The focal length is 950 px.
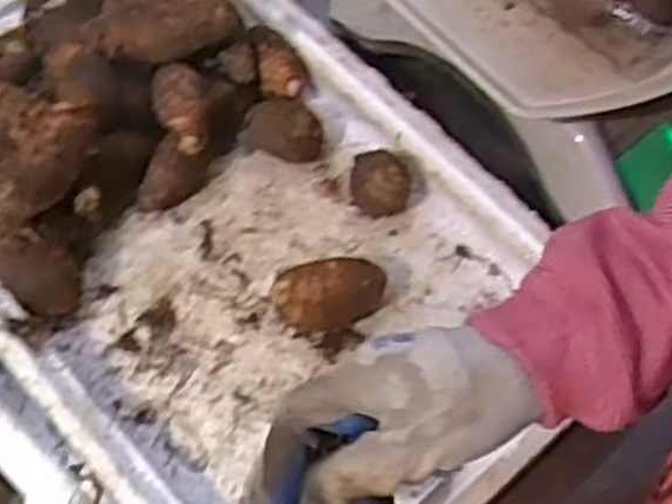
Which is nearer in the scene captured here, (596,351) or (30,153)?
(596,351)

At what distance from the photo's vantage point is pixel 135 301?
593mm

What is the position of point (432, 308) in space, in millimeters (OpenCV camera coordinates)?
(61, 36, 598)

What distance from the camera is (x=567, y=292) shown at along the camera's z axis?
0.40m

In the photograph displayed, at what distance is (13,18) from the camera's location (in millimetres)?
675

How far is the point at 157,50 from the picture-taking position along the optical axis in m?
0.61

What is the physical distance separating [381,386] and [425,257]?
0.721ft

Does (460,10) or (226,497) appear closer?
(226,497)

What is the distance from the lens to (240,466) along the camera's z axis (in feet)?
1.77

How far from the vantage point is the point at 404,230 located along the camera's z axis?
2.055 feet

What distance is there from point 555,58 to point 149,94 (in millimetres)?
266

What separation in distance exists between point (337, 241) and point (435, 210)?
0.226 ft

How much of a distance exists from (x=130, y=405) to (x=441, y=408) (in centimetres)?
23.1

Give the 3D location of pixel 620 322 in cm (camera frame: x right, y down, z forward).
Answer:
(11.9, 3.0, 39.3)

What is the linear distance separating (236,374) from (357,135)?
193 millimetres

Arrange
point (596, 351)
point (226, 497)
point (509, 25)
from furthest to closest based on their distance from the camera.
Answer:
point (509, 25) → point (226, 497) → point (596, 351)

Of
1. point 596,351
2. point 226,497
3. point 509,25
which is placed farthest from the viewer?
point 509,25

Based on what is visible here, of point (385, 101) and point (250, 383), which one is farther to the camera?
point (385, 101)

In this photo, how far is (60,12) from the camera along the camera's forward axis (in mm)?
674

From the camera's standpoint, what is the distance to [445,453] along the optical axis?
39.9 cm

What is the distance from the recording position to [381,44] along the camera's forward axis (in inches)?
27.38

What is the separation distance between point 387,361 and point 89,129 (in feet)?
0.83

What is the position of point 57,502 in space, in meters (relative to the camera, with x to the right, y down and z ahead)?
(-0.144, 0.129, 0.494)
